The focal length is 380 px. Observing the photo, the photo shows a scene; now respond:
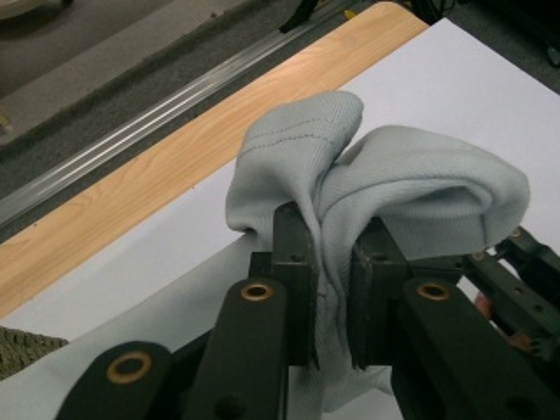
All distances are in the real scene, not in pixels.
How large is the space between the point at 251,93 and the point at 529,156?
0.34 m

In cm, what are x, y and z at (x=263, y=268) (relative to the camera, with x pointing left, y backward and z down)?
(0.4, -8.9, 1.4)

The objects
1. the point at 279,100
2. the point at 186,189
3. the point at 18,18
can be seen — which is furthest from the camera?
the point at 18,18

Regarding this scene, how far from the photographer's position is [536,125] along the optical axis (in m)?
0.42

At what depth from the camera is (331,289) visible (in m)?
0.10

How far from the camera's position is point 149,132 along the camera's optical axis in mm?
1215

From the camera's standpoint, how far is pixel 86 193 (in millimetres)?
458

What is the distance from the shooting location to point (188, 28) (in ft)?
4.50

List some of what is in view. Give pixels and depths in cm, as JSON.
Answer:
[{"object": "garment", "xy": [401, 195], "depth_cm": 9.4}]

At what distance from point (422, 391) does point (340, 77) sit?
48.3 cm

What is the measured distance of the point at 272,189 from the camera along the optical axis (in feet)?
0.39

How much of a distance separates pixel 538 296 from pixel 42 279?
0.45 meters

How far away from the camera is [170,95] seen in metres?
1.26

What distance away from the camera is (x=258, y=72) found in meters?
1.28

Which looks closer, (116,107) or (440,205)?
(440,205)

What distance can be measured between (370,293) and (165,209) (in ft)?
1.21

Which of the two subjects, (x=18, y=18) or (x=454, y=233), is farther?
(x=18, y=18)

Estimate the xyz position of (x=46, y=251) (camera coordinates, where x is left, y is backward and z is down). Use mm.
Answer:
(265, -430, 47)
